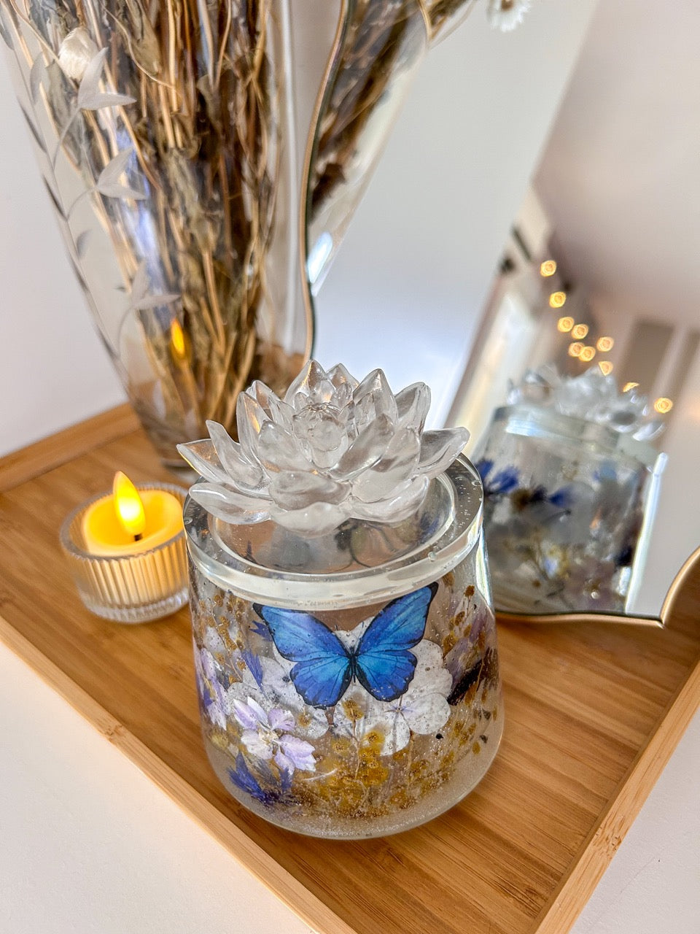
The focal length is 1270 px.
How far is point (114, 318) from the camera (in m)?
0.506
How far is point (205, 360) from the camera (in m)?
0.512
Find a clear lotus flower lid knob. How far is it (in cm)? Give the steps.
Location: (323, 453)
Edge pixels: (197, 470), (469, 433)
Size in pixels = sqrt((469 - 197)**2 + (470 - 433)**2) = 275 px
Actual size ~ 7.7 cm
Distance = focal length * actual size / size in pixels = 1270 * 7.7 / 275 = 35.6 cm
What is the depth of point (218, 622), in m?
0.364
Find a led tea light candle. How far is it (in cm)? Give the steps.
Location: (130, 552)
Edge pixels: (120, 472), (132, 621)
Size in pixels = sqrt((132 - 120)**2 + (621 - 472)**2) = 149 px
Actual size ~ 5.7 cm
Distance = focal length * actual size / size in pixels = 1270 * 5.7 / 149 = 48.6 cm
